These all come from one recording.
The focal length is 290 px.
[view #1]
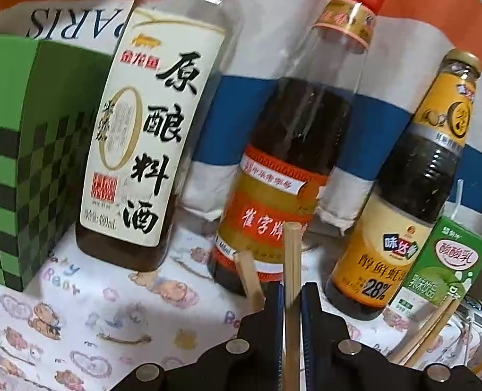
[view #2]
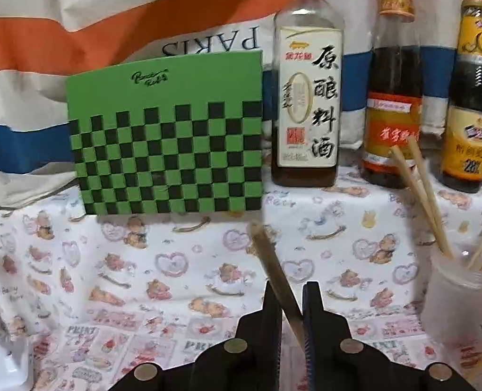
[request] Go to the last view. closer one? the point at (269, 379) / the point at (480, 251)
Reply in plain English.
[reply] The point at (269, 379) is nearer the lens.
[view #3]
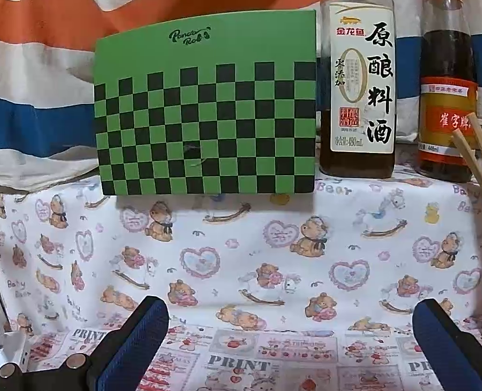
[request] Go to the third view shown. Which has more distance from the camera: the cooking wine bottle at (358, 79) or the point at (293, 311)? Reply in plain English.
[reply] It would be the point at (293, 311).
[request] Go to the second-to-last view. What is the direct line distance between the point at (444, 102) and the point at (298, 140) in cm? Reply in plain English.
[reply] approx 19.0 cm
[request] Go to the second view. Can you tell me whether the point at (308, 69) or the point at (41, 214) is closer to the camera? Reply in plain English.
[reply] Going with the point at (308, 69).
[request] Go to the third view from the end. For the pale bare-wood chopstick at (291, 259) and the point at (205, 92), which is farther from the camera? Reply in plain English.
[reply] That's the point at (205, 92).
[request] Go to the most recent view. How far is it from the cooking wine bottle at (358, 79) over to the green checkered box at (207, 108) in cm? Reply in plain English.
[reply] Around 12.9 cm, point to point.
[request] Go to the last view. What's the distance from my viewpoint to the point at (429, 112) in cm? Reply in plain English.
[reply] About 22.8 cm from the camera.
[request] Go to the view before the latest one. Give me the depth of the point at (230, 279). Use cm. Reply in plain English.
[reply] Maybe 29.9 cm.
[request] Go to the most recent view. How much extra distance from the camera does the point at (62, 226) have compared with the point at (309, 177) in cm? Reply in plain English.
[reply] Depth difference is 7.5 cm.
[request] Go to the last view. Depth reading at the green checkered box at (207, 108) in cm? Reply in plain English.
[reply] That's 19.5 cm.
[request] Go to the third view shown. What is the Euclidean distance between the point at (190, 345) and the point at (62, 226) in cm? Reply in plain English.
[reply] My estimate is 18.3 cm.
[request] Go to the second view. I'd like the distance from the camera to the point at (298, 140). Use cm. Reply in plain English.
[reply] 27.5 cm or so.
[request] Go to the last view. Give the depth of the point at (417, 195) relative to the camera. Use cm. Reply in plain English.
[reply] 20.7 cm.
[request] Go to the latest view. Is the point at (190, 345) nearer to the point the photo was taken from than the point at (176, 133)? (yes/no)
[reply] No
